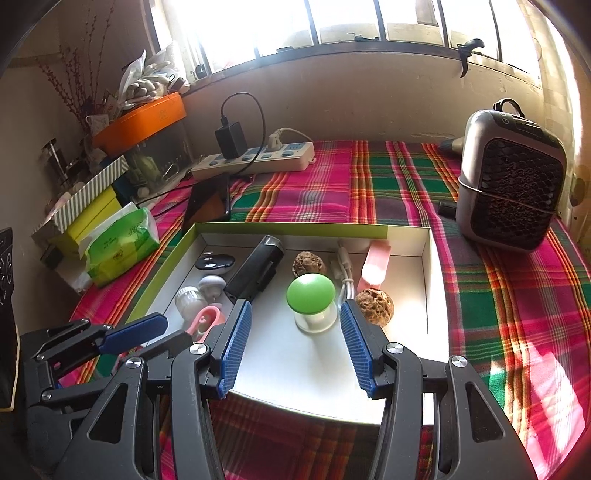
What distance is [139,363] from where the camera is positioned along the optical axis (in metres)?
0.062

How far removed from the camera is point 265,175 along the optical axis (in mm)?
373

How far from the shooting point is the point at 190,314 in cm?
17.2

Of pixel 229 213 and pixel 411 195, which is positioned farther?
pixel 229 213

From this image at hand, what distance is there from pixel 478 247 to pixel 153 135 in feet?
2.069

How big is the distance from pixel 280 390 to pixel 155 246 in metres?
0.263

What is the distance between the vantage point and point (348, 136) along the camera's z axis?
453 mm

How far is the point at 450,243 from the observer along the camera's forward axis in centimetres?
19.1

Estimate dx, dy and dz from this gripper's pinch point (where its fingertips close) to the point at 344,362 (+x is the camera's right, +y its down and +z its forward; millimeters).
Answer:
(34, 43, 11)

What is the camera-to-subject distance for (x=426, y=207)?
0.237 m

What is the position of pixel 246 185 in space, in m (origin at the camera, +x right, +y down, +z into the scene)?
(-0.079, -0.104, 0.364)

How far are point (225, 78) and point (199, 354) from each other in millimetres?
585

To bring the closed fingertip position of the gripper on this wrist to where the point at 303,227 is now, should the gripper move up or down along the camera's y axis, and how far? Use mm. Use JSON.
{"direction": "up", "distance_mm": 54}

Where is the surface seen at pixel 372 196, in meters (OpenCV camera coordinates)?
(0.099, -0.065, 0.270)

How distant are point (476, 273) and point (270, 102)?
0.509 meters

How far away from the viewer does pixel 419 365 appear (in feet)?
0.212

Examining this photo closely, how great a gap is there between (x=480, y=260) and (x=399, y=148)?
290mm

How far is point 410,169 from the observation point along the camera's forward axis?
12.16 inches

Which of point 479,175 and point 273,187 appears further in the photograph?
point 273,187

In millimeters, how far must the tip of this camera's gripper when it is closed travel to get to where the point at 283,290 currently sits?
67

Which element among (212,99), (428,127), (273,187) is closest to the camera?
(273,187)

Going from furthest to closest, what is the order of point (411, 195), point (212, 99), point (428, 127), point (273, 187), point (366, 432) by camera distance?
point (212, 99)
point (428, 127)
point (273, 187)
point (411, 195)
point (366, 432)

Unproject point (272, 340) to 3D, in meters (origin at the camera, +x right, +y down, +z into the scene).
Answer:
(-0.016, 0.071, 0.164)

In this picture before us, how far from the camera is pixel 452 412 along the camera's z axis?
43mm

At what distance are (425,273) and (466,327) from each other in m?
0.060

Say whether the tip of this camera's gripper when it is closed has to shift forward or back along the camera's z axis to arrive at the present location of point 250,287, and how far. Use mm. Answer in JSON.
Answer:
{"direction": "forward", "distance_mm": 51}

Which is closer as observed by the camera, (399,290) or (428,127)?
(399,290)
